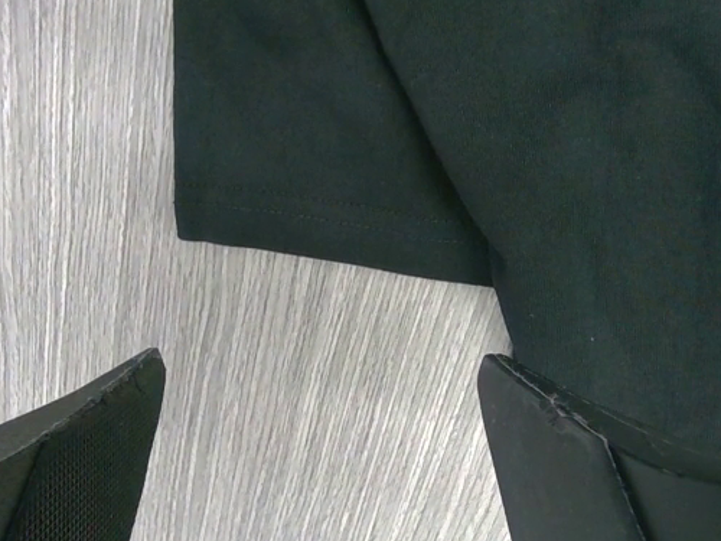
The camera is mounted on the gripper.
### Which object, pixel column 685, row 403 or pixel column 22, row 468, has more distance to the camera?
Pixel column 685, row 403.

### What is the depth value of pixel column 251, row 49? Round it.
About 0.19 m.

### I'd like to know how much farther pixel column 339, row 535 is than pixel column 12, row 42 from where the camera is. Round it.
About 0.04 m.

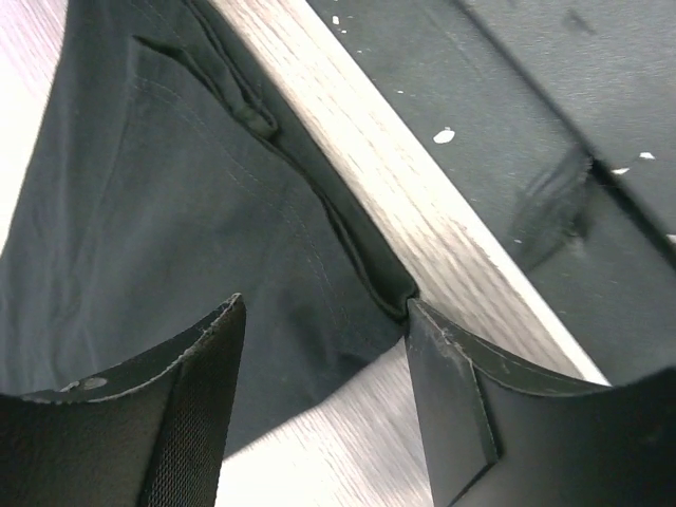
### Which object, pixel column 164, row 315 or pixel column 55, row 289, has more distance to the camera?
Pixel column 55, row 289.

### What is the depth value of pixel column 137, row 452? Round it.
About 0.06 m.

